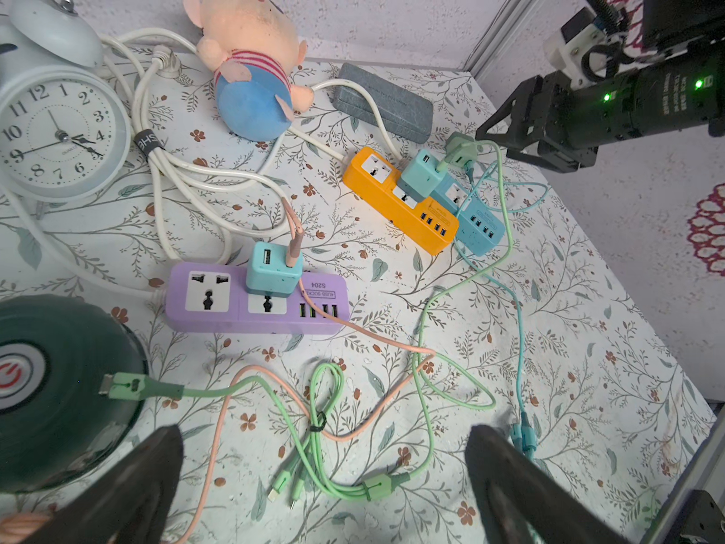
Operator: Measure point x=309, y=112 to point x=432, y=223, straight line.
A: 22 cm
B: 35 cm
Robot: A
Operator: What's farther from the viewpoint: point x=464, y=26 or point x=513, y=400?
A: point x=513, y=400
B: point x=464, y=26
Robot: B
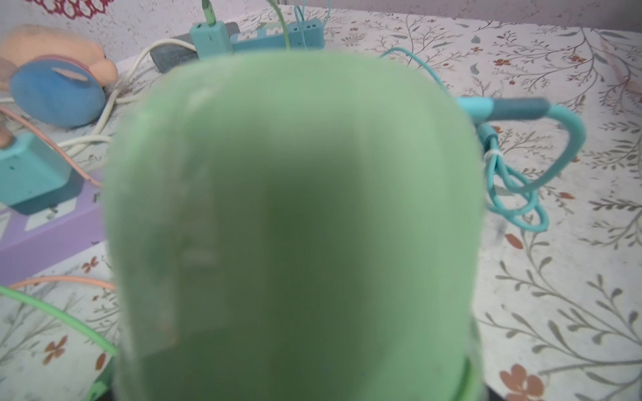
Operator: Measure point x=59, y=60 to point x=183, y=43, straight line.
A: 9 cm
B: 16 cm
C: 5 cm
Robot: B
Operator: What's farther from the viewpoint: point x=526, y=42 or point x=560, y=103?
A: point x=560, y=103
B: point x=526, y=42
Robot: B
